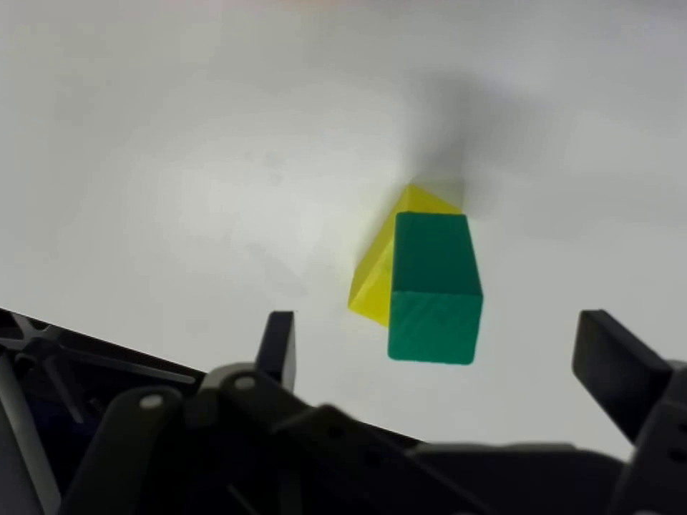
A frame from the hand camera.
**Of pixel (346, 458) and pixel (64, 391), which sits deeper in the scene?**
pixel (64, 391)

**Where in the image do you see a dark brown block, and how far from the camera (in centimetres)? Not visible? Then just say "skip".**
skip

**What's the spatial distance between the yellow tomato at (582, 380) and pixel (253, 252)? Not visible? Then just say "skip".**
skip

**Point to a yellow block. Not visible? Then just say "skip".**
(374, 279)

**Point to a green block, then give the depth in centimetres. Not visible? Then just say "skip".**
(435, 286), 17.2 cm

